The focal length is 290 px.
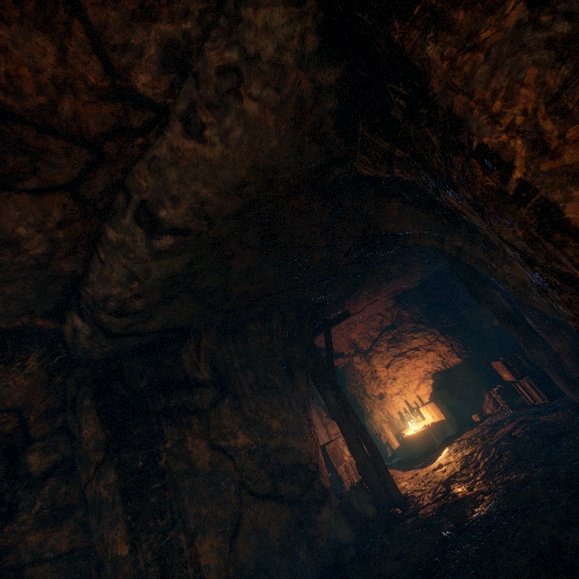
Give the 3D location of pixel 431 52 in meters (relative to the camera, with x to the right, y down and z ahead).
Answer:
(0.80, -1.33, 1.63)

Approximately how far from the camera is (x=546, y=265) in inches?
59.4

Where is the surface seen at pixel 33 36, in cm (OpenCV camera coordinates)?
(-188, -186, 213)

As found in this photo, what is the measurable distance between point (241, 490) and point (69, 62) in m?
5.84

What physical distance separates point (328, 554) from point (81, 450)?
480 centimetres

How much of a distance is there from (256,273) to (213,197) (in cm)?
172

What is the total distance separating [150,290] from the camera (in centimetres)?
396

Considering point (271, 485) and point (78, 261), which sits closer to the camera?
point (78, 261)

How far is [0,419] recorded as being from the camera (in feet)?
13.0

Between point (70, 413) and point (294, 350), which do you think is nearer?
point (70, 413)

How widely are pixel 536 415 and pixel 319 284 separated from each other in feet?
18.3

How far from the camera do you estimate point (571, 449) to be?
4.71 metres

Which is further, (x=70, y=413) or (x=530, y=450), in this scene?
(x=530, y=450)

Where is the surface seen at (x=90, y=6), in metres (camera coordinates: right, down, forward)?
(-1.46, -2.08, 2.13)

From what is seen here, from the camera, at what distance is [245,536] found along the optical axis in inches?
173

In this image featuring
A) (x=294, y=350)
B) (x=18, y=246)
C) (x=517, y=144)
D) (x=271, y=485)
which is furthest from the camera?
(x=294, y=350)

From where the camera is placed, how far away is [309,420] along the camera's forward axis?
6.83 meters

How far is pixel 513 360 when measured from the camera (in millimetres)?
7664

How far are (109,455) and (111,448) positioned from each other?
0.10m

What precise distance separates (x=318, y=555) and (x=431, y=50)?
24.1ft

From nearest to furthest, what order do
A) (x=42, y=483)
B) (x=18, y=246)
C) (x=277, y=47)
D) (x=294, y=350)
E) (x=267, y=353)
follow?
(x=277, y=47) → (x=18, y=246) → (x=42, y=483) → (x=267, y=353) → (x=294, y=350)

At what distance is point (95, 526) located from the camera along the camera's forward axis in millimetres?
3879

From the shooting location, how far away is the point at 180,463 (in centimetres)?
436
